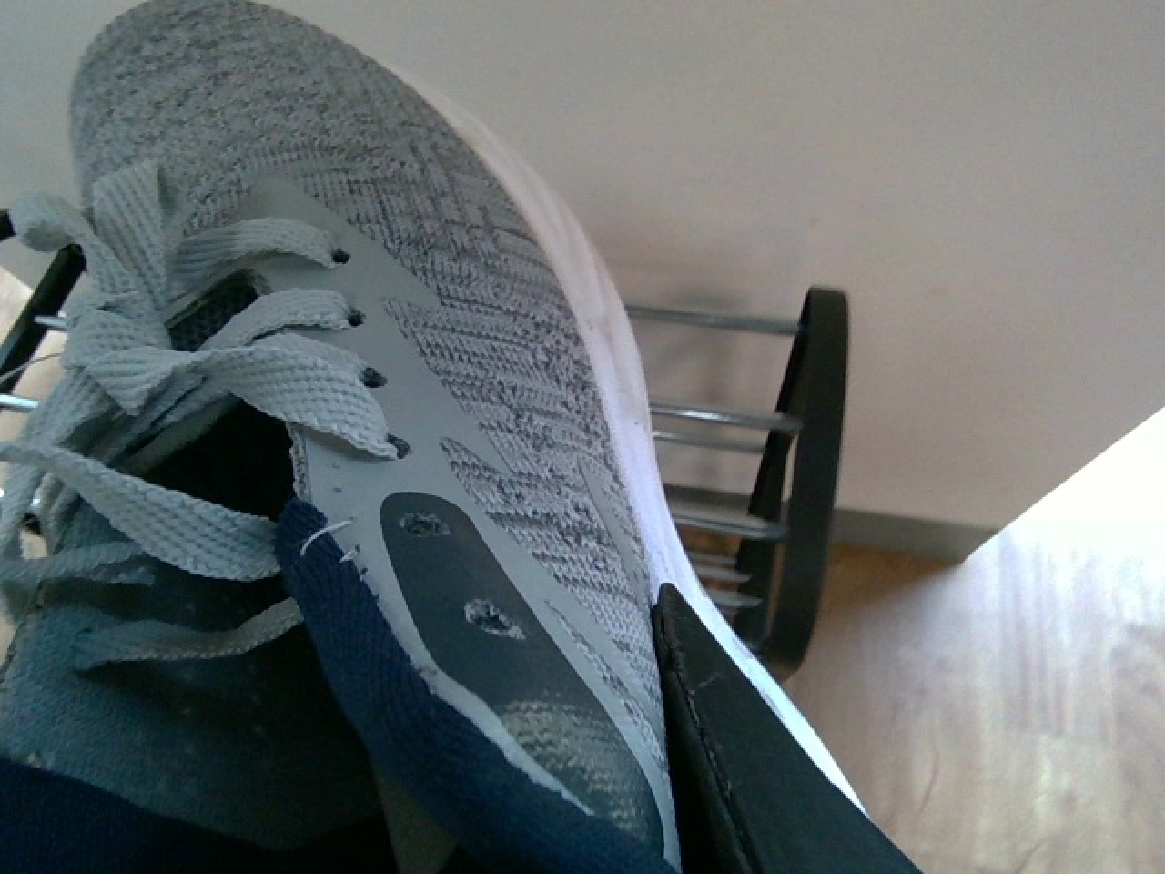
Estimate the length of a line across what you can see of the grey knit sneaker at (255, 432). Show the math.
Physical span ~ 7.3 cm
Edges: (29, 429), (615, 439)
Span in pixels = sqrt((615 - 29)**2 + (439 - 429)**2) = 586 px
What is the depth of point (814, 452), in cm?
30.0
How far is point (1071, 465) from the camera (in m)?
0.57
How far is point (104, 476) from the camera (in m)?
0.08
